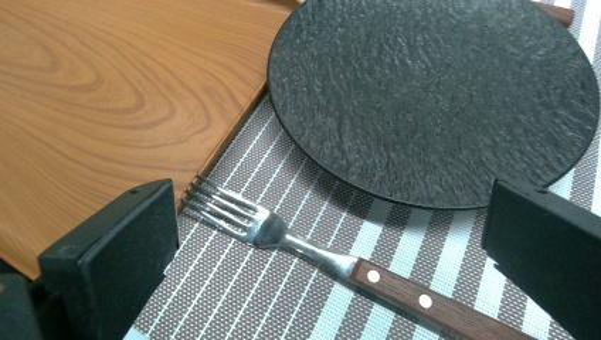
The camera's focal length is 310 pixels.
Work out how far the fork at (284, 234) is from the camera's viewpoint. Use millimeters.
I'd say 179 mm.
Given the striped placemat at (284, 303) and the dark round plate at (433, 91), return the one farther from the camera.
That would be the dark round plate.
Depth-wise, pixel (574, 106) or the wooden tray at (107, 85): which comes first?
Pixel (574, 106) is the nearer one.
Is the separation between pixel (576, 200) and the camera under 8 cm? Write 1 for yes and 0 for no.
0
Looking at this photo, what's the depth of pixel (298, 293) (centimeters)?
It's roughly 16.7 cm from the lens.
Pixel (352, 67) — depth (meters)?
Roughly 0.220 m from the viewpoint.
